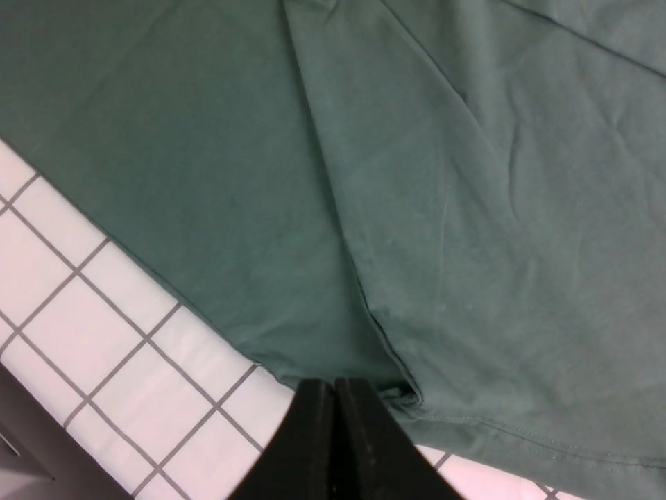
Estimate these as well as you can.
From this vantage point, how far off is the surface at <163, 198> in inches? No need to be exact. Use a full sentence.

The range from the camera to the surface at <163, 198> is 13 inches.

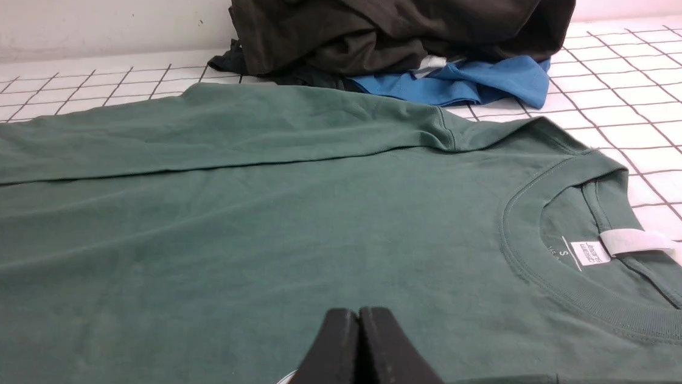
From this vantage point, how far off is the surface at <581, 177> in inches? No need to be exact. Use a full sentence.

The range from the camera to the surface at <581, 177> is 18 inches.

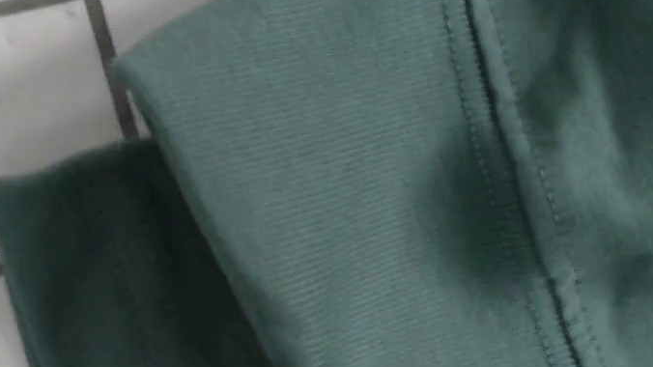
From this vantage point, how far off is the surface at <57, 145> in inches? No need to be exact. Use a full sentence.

The range from the camera to the surface at <57, 145> is 5 inches.

